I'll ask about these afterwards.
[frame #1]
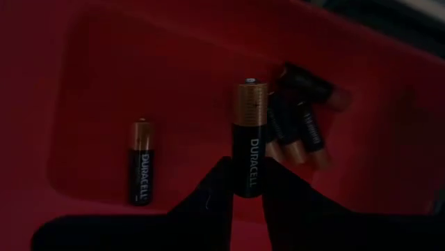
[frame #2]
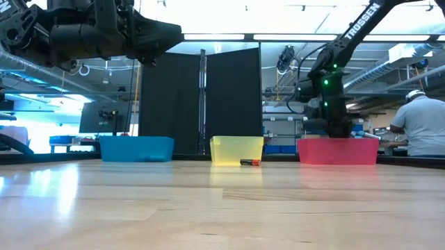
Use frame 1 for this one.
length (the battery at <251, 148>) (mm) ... 49
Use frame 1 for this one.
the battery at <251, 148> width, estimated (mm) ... 14
